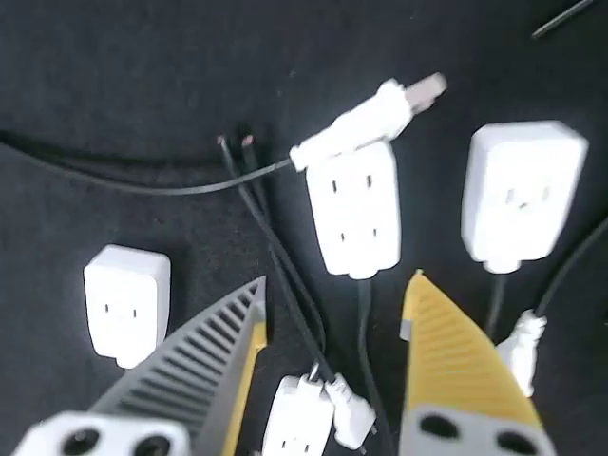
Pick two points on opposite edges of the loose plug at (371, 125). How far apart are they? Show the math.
True span ≈ 1.4 cm
Opposite edges: (357, 106), (381, 139)
Apparent span = √((381 − 357)² + (139 − 106)²) = 41 px
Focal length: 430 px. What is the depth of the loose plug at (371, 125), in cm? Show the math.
Distance = focal length × true span ÷ apparent span = 430 × 1.4 ÷ 41 = 14.7 cm
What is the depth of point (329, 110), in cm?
15.1
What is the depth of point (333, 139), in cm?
14.1
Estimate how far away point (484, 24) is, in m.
0.136
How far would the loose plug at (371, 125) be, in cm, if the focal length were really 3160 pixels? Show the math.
Distance = focal length × true span ÷ apparent span = 3160 × 1.4 ÷ 41 = 107.9 cm
